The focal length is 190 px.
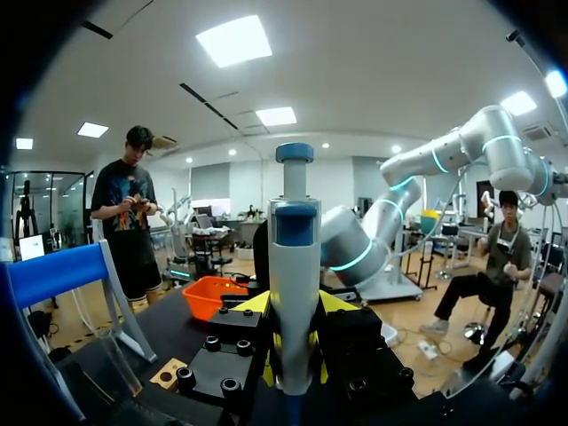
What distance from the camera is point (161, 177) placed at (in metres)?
4.54

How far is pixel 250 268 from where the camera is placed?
10.587 feet

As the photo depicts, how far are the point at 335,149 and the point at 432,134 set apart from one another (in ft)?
8.22

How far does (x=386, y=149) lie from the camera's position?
416.0 cm

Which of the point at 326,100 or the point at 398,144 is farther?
the point at 398,144

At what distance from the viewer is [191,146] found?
3765mm

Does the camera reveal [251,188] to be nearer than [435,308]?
No

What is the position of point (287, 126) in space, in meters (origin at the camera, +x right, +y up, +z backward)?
(-0.098, 1.865, -3.336)

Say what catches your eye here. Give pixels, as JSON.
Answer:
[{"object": "rectangular white ceiling panels", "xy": [232, 40]}]

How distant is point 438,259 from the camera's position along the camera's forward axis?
311.3cm

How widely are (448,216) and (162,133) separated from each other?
7197mm

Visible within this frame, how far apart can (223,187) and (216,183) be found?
317mm

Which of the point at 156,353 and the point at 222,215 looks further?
the point at 222,215

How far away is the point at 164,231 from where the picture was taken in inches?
114.03

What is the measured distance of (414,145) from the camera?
353.0 cm

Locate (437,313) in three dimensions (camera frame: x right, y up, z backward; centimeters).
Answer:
(123.5, -78.5, -112.1)

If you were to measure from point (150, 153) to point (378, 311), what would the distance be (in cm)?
546.0

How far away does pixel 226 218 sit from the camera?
5.29 meters
